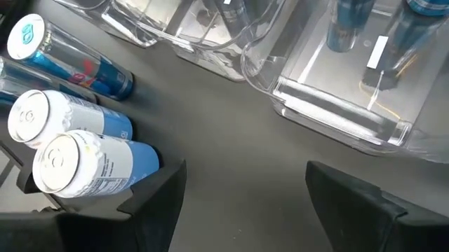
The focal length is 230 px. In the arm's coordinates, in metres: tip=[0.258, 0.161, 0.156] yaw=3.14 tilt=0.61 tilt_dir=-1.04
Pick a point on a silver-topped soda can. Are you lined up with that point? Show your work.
Silver-topped soda can: pixel (43, 45)
Spot straight below the gripper: (281, 163)
Error right in the image ≈ -0.221 m
Error up in the image ≈ 0.121 m
Image right, in the arm's axes = (cos(yaw), sin(yaw)) = (cos(3.14), sin(3.14)) = (-1.000, 0.002)
Image up, in the arm's axes = (-sin(yaw), cos(yaw)) = (-0.002, -1.000)
Move = error right × image right + error up × image up = -0.221 × (-1.000, 0.002) + 0.121 × (-0.002, -1.000) = (0.221, -0.121) m
Goal = tip + move = (0.258, 0.161) + (0.221, -0.121) = (0.479, 0.040) m
Distance to move = √(0.221² + (-0.121)²) = 0.252 m
Lined up (within 0.02 m)? 0.252 ≥ 0.02, so no
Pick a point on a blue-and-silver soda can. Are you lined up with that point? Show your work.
Blue-and-silver soda can: pixel (89, 164)
Spot straight below the gripper: (281, 163)
Error right in the image ≈ -0.158 m
Error up in the image ≈ 0.000 m
Image right, in the arm's axes = (cos(yaw), sin(yaw)) = (cos(3.14), sin(3.14)) = (-1.000, 0.002)
Image up, in the arm's axes = (-sin(yaw), cos(yaw)) = (-0.002, -1.000)
Move = error right × image right + error up × image up = -0.158 × (-1.000, 0.002) + 0.000 × (-0.002, -1.000) = (0.158, 0.000) m
Goal = tip + move = (0.258, 0.161) + (0.158, 0.000) = (0.416, 0.161) m
Distance to move = √(0.158² + 0.000²) = 0.158 m
Lined up (within 0.02 m)? 0.158 ≥ 0.02, so no
